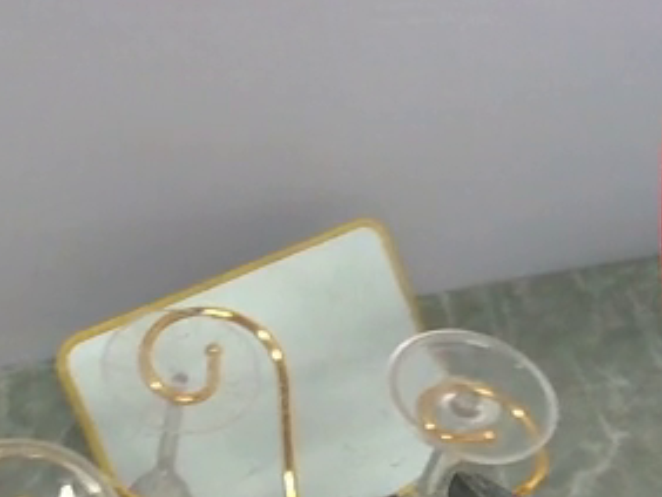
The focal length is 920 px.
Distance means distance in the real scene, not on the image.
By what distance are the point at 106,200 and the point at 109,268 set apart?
0.070 m

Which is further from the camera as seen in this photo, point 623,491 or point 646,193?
point 646,193

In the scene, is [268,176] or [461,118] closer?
[268,176]

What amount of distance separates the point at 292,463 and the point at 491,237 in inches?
13.38

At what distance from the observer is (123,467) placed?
57.9cm

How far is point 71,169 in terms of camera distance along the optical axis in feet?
2.048

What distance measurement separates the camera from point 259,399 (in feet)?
2.139

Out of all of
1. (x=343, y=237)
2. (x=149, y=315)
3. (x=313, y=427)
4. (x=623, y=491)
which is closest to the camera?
(x=149, y=315)

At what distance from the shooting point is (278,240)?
0.768 metres

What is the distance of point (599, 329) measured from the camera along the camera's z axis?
3.085ft

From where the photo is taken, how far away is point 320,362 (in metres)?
0.691

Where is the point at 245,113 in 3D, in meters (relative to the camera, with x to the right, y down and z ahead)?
(-0.062, -0.093, 0.662)

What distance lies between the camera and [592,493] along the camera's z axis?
786mm

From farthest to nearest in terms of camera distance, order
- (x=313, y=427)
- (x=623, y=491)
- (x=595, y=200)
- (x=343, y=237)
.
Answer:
(x=595, y=200), (x=623, y=491), (x=343, y=237), (x=313, y=427)

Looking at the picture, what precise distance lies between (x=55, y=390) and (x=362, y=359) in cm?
24.9

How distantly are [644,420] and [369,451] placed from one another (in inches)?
11.90

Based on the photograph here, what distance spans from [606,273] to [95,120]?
60.7 cm

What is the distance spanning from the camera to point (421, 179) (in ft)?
2.604

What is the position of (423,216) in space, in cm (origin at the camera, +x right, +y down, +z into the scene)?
(7.8, -2.5, 82.8)

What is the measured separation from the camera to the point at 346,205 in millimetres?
774

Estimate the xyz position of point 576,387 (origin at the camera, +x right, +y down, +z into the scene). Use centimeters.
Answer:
(22.4, 13.1, 87.4)

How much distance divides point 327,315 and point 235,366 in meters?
0.092

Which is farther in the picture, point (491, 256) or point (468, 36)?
point (491, 256)
